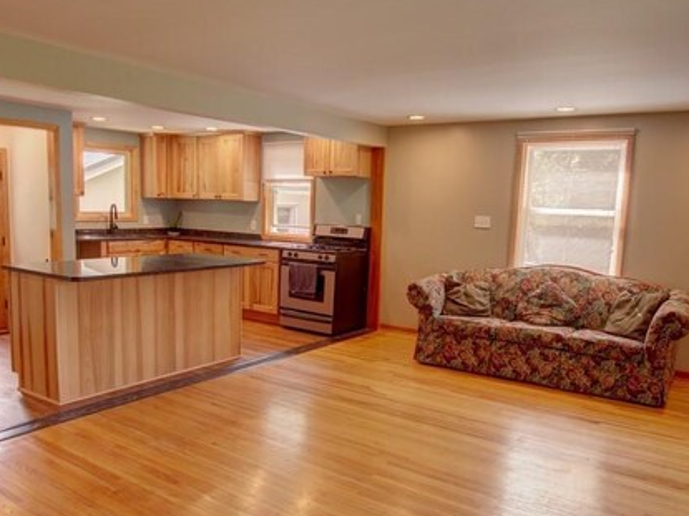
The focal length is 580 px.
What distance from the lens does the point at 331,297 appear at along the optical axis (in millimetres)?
6021

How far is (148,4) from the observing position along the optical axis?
2.63 m

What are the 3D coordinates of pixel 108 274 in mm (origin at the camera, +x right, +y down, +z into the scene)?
(-1532, 112, 3763)

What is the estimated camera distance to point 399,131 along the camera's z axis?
6.35m

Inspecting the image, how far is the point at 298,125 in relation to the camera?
5036 millimetres

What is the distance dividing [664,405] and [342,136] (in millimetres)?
3608

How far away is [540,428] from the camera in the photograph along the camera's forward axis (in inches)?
143

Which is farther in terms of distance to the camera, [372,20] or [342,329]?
[342,329]

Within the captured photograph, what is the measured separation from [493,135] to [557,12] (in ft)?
10.8

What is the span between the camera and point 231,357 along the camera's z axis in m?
5.02

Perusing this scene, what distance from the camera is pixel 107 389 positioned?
4.04 m

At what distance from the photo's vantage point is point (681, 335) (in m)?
3.97

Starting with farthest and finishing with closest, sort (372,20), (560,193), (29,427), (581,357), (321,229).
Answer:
(321,229)
(560,193)
(581,357)
(29,427)
(372,20)

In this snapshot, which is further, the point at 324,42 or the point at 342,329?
the point at 342,329

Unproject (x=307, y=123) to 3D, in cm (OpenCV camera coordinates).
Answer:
(-32, -118, 515)

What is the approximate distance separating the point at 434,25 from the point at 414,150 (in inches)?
137

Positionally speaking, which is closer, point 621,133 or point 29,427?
point 29,427

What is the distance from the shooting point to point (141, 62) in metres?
3.67

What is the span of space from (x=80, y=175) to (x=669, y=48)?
596 centimetres

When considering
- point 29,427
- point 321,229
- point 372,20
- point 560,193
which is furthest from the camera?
point 321,229

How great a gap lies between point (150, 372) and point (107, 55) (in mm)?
2228

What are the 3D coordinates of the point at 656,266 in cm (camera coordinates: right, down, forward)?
(270, 8, 496)

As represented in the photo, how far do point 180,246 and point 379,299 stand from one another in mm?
2769
